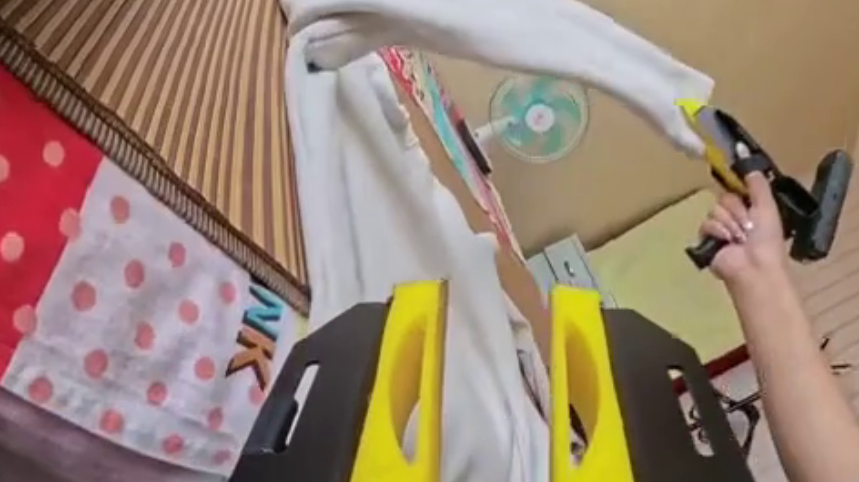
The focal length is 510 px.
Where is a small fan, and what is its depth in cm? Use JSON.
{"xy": [535, 119], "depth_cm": 195.6}
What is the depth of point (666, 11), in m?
2.037
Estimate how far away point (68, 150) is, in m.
0.136
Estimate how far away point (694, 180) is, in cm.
300.2
